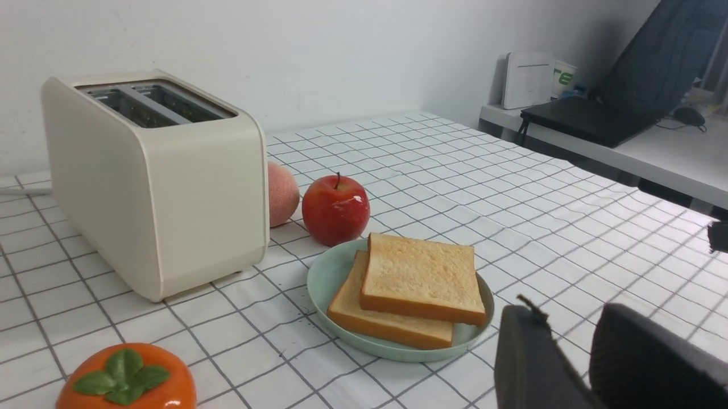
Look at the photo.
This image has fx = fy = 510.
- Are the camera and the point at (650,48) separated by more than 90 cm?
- Yes.
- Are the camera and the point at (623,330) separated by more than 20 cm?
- No.
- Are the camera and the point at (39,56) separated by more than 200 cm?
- No.
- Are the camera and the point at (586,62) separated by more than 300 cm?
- No.
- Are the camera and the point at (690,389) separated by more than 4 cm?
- Yes.
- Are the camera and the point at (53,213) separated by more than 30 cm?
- Yes.
